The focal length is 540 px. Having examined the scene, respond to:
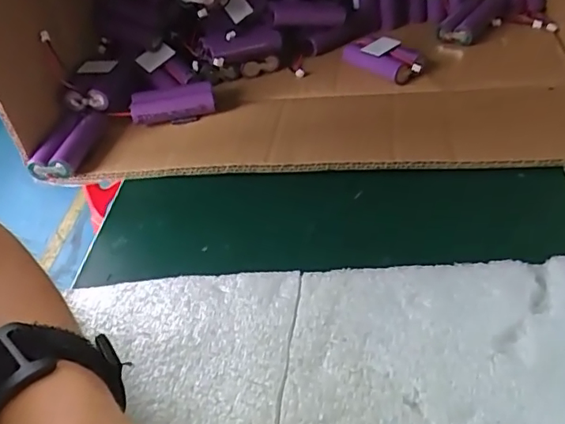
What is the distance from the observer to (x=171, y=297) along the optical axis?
0.933 feet

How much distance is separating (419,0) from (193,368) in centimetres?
43.2

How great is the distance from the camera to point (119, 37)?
1.573ft

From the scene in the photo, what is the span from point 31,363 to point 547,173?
306mm

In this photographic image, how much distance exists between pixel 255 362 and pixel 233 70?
0.996ft

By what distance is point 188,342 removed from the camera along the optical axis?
259 mm

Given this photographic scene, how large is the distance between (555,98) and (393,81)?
0.12 metres

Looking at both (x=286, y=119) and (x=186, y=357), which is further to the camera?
(x=286, y=119)

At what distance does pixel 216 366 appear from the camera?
0.24 meters

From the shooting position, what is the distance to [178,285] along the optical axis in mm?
290

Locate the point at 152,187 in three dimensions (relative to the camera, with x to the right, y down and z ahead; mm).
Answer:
(-93, -18, 387)

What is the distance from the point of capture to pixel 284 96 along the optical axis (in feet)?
1.49

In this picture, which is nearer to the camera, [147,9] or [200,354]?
[200,354]

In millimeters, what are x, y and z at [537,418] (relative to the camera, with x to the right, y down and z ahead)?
(100, 81, 208)

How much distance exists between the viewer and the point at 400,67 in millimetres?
426

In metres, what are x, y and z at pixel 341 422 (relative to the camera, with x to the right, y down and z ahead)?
(0.024, 0.085, 0.217)

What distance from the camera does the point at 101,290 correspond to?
302 millimetres

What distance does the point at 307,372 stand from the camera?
237 millimetres

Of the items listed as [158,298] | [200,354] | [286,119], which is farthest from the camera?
[286,119]

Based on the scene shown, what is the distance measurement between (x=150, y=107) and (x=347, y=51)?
0.17 meters

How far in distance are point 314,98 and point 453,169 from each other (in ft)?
0.46

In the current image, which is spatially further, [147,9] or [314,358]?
[147,9]

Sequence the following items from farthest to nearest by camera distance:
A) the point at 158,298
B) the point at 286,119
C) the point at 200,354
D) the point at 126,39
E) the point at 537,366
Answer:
1. the point at 126,39
2. the point at 286,119
3. the point at 158,298
4. the point at 200,354
5. the point at 537,366
